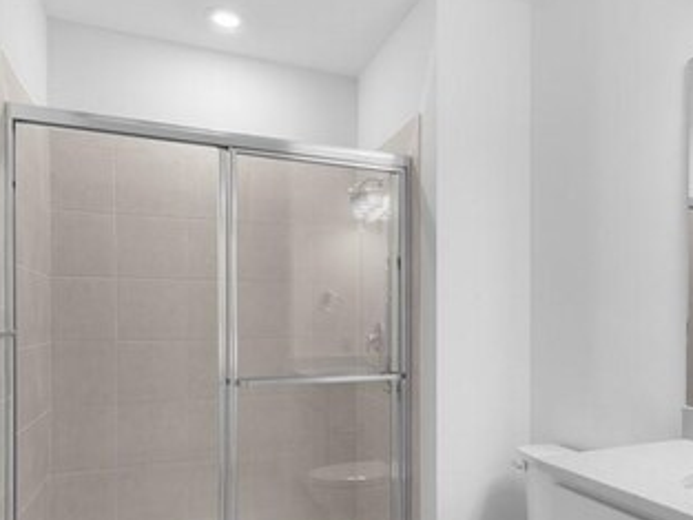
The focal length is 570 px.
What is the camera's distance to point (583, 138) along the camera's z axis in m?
2.10

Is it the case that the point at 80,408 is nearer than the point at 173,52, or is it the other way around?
the point at 80,408

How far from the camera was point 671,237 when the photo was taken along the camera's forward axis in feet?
5.55

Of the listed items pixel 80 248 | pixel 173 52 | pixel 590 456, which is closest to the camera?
pixel 590 456

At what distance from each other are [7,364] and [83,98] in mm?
1403

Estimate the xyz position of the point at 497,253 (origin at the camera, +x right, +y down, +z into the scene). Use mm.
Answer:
(642, -19, 2344)

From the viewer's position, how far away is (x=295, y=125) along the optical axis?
324 centimetres

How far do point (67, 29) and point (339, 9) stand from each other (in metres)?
1.25

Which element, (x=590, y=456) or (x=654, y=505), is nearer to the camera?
(x=654, y=505)

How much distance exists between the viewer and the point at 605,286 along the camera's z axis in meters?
1.93

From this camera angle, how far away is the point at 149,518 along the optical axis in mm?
2574

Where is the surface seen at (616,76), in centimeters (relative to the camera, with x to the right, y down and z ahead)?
(95, -62, 197)

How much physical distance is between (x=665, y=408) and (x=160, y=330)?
2064 millimetres

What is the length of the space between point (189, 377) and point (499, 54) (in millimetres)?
1897

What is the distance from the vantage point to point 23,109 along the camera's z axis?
2.17 metres

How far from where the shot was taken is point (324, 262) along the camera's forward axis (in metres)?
2.54

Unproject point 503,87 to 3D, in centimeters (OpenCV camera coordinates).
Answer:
(67, -70, 243)

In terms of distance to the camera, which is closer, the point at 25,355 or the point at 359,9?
the point at 25,355

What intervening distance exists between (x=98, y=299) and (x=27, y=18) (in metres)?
1.10

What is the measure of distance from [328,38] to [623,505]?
249 centimetres

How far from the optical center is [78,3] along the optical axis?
109 inches

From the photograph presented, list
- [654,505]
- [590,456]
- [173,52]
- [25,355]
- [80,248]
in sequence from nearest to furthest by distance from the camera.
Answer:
[654,505]
[590,456]
[25,355]
[80,248]
[173,52]

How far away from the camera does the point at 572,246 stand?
83.0 inches
